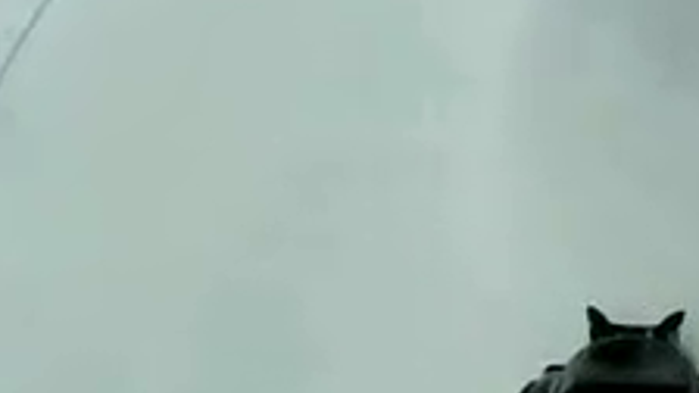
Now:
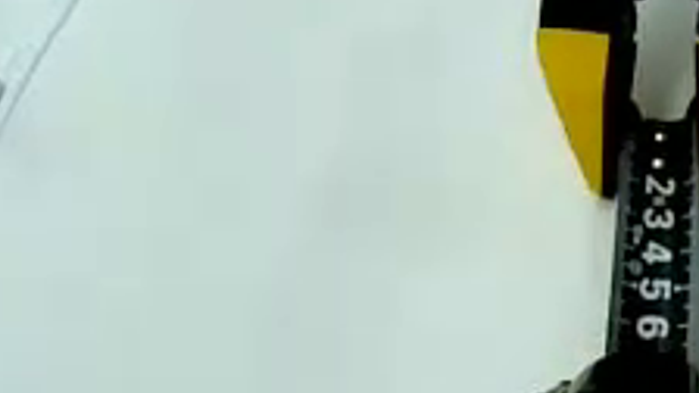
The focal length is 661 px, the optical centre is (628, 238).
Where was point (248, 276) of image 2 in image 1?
[232, 262]
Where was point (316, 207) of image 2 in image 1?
[303, 193]
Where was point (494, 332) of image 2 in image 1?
[485, 318]
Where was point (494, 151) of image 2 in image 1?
[483, 140]
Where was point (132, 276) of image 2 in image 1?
[111, 262]
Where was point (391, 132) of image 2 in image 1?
[379, 120]
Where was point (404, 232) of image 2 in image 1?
[392, 219]
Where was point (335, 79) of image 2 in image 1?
[320, 66]
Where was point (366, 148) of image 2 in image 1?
[353, 135]
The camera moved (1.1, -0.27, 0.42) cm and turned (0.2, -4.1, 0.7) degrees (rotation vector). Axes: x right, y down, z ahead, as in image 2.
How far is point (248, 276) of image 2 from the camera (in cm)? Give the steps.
In image 1: (232, 262)
Lens distortion: too large to triangulate
Depth by eye ≈ 20.0 cm
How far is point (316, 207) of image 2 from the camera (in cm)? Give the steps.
In image 1: (303, 193)
Lens distortion: too large to triangulate
Depth by eye ≈ 21.0 cm
